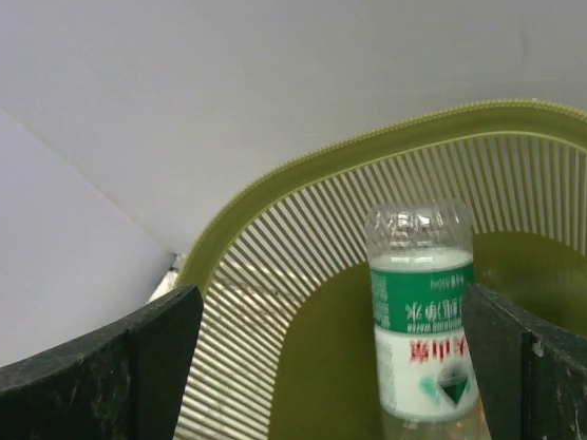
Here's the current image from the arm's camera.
Prompt: What's the depth of the point at x=111, y=374 in this frame? A rough figure will do. Spell it out.
Response: ninety-seven millimetres

Prompt: Estimate the distance from the camera to the point at x=110, y=121. A rough figure will do. Spell it out.
Response: five hundred forty-three millimetres

Prompt: What's the front-to-back distance from the point at x=418, y=414 to the point at x=289, y=95, relative to the camera? A rough figure will do. Spell it out.
Response: ninety-eight millimetres

